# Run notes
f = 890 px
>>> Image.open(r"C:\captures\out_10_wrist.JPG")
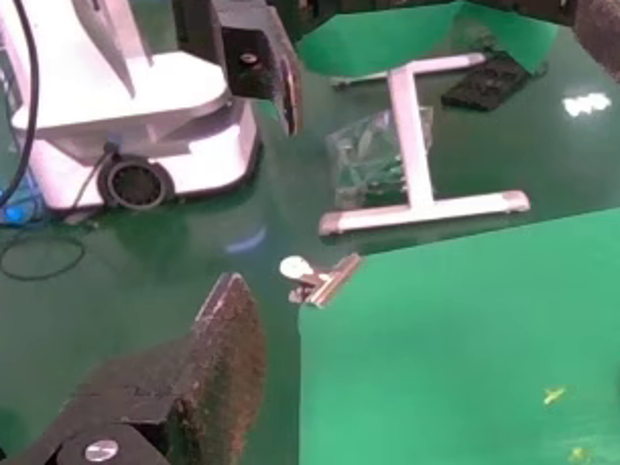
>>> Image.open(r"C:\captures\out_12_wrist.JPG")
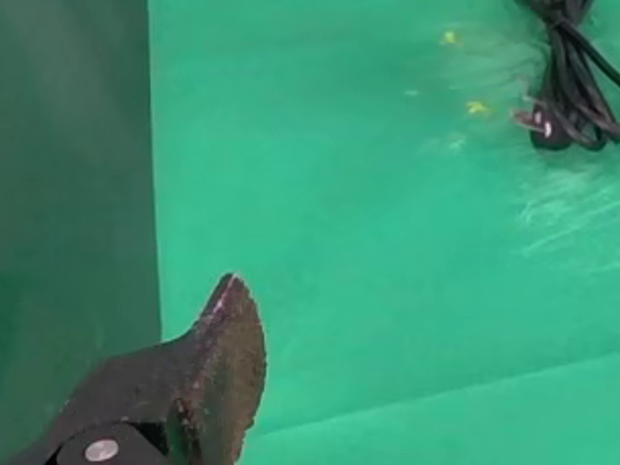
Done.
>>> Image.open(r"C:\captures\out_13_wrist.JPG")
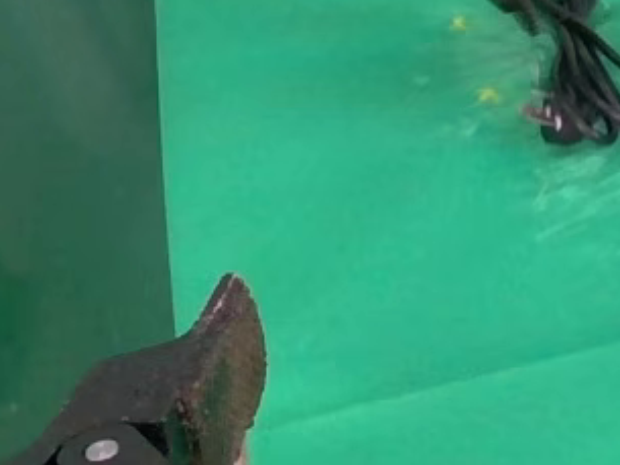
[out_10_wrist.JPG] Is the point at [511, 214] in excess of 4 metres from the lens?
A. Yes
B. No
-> B
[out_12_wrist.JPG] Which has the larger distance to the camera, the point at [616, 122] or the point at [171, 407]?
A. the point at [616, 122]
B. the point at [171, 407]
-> A
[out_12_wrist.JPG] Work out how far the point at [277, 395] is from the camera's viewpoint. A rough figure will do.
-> 0.4 metres.
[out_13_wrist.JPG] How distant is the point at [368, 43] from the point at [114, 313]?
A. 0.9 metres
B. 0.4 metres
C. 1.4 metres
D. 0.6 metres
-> A
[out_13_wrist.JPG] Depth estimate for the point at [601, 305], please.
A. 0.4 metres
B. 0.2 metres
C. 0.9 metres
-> A
